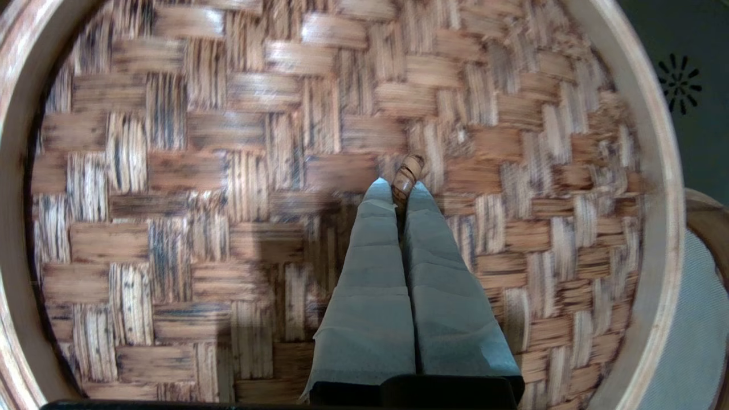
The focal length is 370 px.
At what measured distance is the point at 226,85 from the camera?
129 mm

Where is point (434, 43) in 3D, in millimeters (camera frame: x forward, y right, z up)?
(147, 28, 66)

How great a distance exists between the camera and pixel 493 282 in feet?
0.500

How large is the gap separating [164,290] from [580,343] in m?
0.171

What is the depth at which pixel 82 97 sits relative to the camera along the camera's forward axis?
12.3cm

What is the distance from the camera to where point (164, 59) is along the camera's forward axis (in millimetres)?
127

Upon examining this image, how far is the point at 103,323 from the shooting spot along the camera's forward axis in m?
0.123

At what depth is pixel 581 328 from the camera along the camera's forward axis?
16.2 cm

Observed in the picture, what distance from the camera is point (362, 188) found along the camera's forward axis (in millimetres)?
141

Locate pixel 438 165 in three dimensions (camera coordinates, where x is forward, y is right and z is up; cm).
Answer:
(14.8, 3.0, 1.7)

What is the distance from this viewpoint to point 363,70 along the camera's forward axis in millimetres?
140

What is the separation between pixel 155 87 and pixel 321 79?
5.7 cm

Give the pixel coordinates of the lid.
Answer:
(228, 171)

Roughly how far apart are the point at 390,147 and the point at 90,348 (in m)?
0.125

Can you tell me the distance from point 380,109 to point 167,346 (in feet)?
0.376
